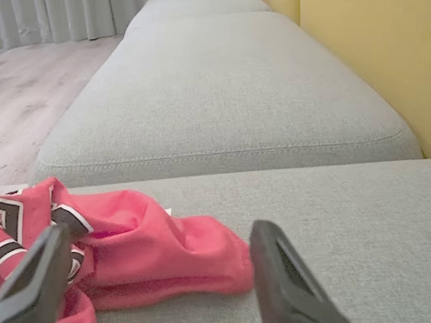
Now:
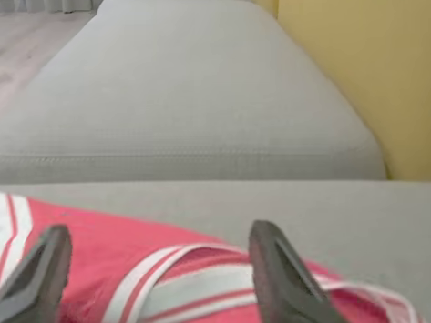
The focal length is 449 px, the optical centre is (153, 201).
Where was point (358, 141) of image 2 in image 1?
[392, 128]
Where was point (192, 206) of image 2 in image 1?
[244, 189]
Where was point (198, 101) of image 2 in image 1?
[234, 103]
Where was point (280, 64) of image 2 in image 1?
[308, 64]
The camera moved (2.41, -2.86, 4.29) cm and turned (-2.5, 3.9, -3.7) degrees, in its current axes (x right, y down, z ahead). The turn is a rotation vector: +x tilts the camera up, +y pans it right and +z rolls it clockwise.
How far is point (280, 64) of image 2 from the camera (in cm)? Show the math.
Match in image 1: (308, 64)
Lens distortion: small
Corrected for the turn = (308, 64) rotated by (2.5, -3.9, 3.7) degrees = (285, 55)
Shift in y = 55 - 64 = -9 px, too small to triangulate
Estimated depth ~ 79.1 cm
